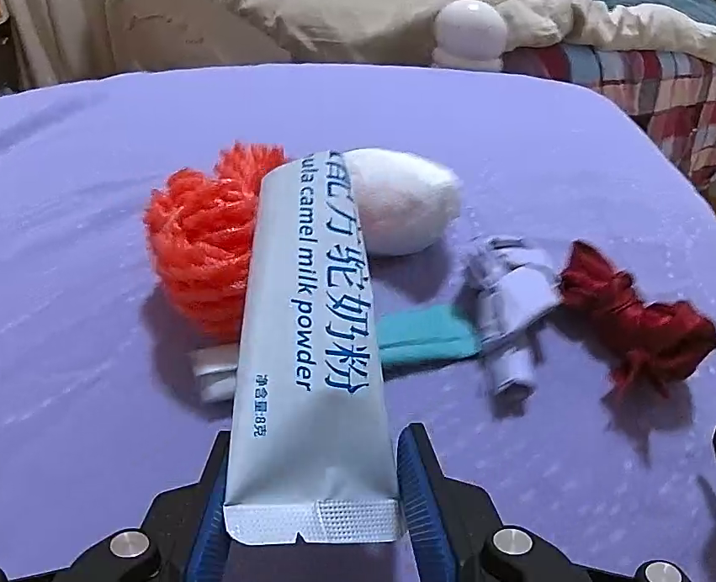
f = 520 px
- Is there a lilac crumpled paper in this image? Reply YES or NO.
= YES.
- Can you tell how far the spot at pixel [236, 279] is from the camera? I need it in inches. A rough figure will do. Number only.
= 6
